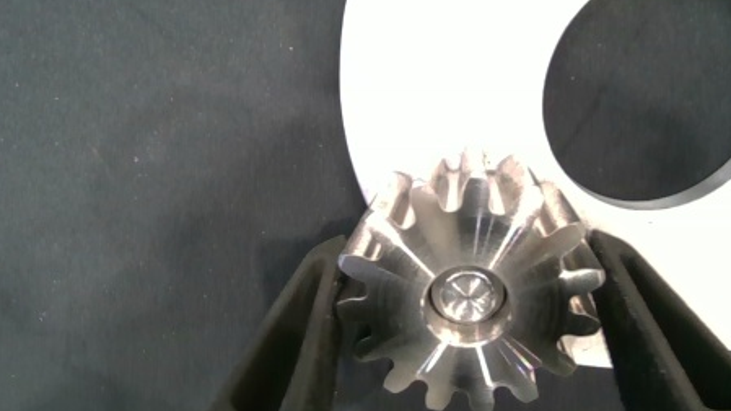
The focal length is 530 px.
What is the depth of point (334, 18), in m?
0.120
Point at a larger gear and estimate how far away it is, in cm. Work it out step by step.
Location: (469, 302)
Edges: (354, 321), (589, 250)
Apparent span = √((589 − 354)² + (321 − 250)²) = 245 px
True span ≈ 4.7 cm
Distance from the camera = focal length × true span / apparent span = 530 × 4.7 / 245 = 10.2 cm
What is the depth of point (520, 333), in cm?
10.2
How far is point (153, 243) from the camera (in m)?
0.147
